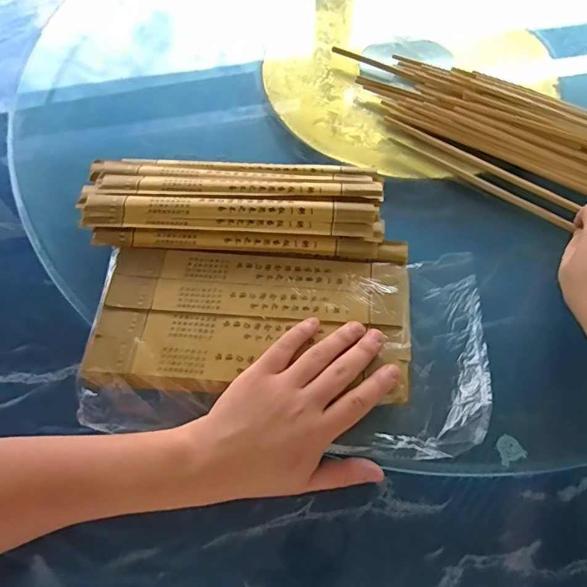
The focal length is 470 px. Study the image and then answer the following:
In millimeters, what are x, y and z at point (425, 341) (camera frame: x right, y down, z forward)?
(115, 42, 410)

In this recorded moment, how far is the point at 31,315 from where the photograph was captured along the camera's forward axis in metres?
0.464

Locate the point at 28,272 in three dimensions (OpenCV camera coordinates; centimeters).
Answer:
(-27.6, -2.1, 48.9)

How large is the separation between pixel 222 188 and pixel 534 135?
1.117ft

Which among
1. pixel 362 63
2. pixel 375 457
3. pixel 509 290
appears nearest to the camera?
pixel 375 457

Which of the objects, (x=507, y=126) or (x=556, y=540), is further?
(x=507, y=126)

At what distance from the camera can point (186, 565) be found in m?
0.369

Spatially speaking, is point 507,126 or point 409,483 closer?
point 409,483

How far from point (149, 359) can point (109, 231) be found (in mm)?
132

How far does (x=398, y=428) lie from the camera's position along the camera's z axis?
1.247ft

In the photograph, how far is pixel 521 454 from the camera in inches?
14.70

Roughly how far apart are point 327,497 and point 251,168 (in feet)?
1.038

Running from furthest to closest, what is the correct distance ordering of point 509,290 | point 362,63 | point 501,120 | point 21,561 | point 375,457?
point 362,63, point 501,120, point 509,290, point 21,561, point 375,457

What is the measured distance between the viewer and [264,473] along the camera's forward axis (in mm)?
344

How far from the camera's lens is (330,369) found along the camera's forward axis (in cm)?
36.8

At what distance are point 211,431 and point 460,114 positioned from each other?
1.407 ft

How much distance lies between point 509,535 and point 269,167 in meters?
0.390

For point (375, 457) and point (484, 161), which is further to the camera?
point (484, 161)

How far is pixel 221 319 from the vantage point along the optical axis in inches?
16.06

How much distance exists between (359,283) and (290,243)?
0.074 metres

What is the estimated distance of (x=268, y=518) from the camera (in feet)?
1.260

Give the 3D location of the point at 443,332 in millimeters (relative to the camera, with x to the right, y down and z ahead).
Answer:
(130, 34, 408)

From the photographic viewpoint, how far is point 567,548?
37.1 centimetres
